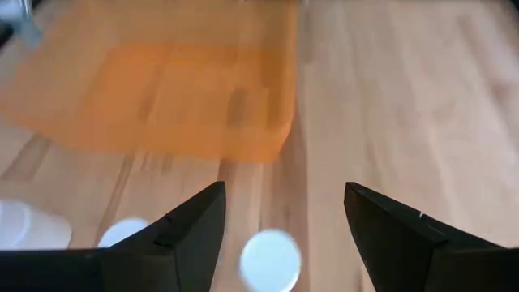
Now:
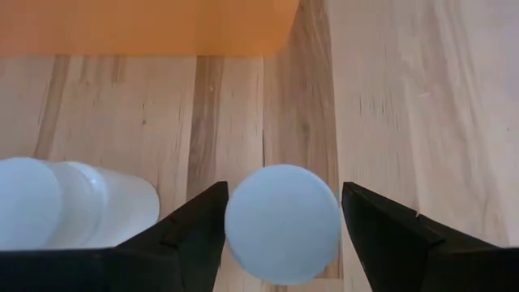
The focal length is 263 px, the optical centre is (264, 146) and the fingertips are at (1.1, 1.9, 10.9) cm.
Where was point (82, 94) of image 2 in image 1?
[140, 180]
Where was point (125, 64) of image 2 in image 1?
[172, 160]
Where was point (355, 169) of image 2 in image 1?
[320, 244]
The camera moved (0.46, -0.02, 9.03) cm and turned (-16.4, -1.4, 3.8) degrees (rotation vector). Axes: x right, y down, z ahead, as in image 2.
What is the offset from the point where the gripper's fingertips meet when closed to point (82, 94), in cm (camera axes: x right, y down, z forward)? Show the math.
Match in image 1: (140, 180)
Lens distortion: small
With the camera's turn undone = (140, 180) rotated by (16.4, 1.4, -3.8) degrees = (148, 112)
Parallax in x = 148 − 82 = 66 px
Pixels from centre = 148 − 264 = -116 px
Depth = (focal length × move right − pixels from centre × move ahead) / parallax = (263 × 0.46 − (-116) × 9.03) / 66 = (120.98 − (-1047.48)) / 66 = 1168.46 / 66 = 17.7 cm
Right of the camera ≈ -12.4 cm
Down from the camera ≈ -3.6 cm
Offset = (right, down, depth) − fingertips = (-12.4, -3.6, 17.7) − (1.1, 1.9, 10.9) = (-13.5, -5.5, 6.8) cm
Between the fingers? no
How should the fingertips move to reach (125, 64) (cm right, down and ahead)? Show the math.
Match in image 1: (172, 160)
Lens distortion: small
With the camera's turn undone = (172, 160) rotated by (16.4, 1.4, -3.8) degrees = (176, 90)
Parallax in x = 176 − 125 = 51 px
Pixels from centre = 176 − 264 = -88 px
Depth = (focal length × move right − pixels from centre × move ahead) / parallax = (263 × 0.46 − (-88) × 9.03) / 51 = (120.98 − (-794.64)) / 51 = 915.62 / 51 = 18.0 cm
Right of the camera = (x − centre x) × depth / focal length = (125 − 264) × 18.0 / 263 = -9.5 cm
Down from the camera = (y − centre y) × depth / focal length = (64 − 146) × 18.0 / 263 = -5.6 cm
Offset = (right, down, depth) − fingertips = (-9.5, -5.6, 18.0) − (1.1, 1.9, 10.9) = (-10.6, -7.5, 7.1) cm
Between the fingers? no
